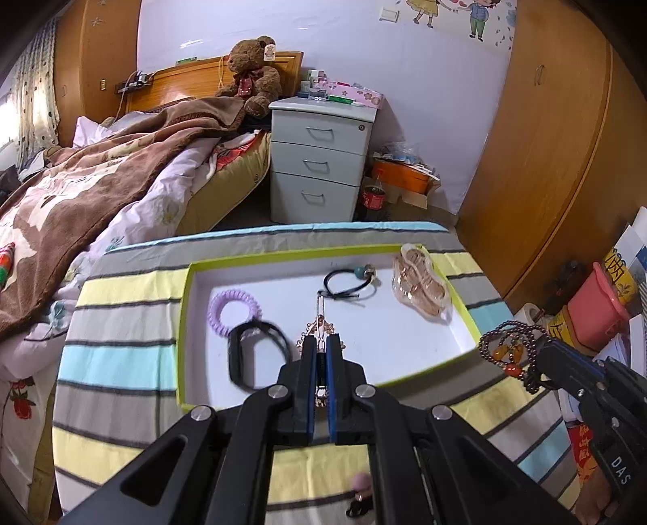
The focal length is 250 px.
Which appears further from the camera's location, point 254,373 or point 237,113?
point 237,113

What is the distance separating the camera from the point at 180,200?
53.0 cm

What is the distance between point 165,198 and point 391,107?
115.5 cm

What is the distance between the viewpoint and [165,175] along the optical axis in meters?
0.518

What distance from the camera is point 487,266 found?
2.856 feet

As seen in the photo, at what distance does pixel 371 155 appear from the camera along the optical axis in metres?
1.169

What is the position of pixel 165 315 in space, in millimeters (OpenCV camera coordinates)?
(-161, 39, 223)

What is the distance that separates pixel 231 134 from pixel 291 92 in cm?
44.6

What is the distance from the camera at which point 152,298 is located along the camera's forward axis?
0.235 meters

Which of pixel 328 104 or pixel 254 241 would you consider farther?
pixel 328 104

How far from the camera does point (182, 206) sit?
54.4 cm

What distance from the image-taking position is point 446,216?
136.5 cm

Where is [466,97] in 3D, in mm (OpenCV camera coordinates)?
(762, -940, 866)

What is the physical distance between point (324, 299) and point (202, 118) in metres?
0.936

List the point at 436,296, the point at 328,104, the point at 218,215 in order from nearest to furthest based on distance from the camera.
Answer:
the point at 436,296 → the point at 218,215 → the point at 328,104

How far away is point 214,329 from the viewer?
8.58 inches

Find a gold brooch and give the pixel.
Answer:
(319,323)

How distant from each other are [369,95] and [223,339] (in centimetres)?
117.8
